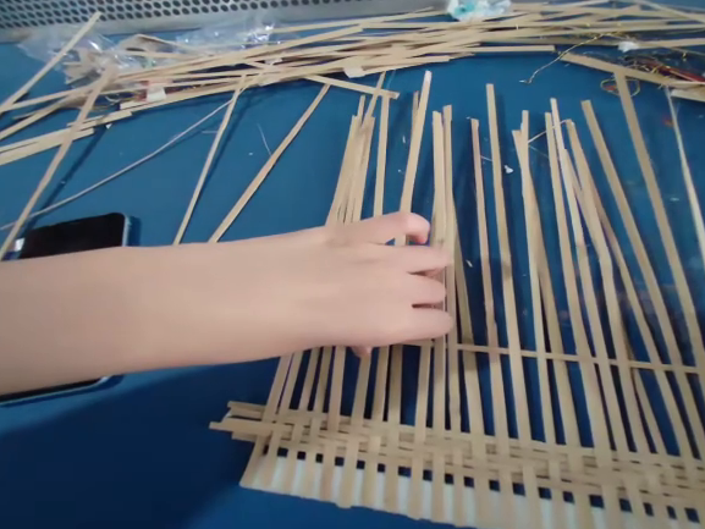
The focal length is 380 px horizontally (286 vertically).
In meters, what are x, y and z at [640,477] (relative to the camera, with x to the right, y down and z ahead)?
(0.118, 0.115, 0.170)

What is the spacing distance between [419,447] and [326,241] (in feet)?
0.429

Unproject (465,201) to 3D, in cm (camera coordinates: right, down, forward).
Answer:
(7.5, -5.6, 24.8)

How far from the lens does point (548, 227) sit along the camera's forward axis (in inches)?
9.18

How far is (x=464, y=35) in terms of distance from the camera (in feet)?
1.075

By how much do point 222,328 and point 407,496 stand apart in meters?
0.131

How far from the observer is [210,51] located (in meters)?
0.361

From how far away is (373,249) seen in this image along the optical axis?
15.9 cm

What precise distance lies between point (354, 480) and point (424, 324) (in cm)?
9.7

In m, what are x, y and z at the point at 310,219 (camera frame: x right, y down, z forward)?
(-0.029, -0.042, 0.263)

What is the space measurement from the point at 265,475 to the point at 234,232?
0.176 m

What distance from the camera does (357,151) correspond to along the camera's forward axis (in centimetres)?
26.5

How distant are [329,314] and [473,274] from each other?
0.381 feet

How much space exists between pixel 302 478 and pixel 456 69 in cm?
38.7

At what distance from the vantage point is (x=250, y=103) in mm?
328

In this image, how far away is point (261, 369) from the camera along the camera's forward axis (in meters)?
0.217

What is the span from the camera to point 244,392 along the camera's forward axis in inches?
8.30

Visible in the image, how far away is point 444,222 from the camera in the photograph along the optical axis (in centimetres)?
22.3
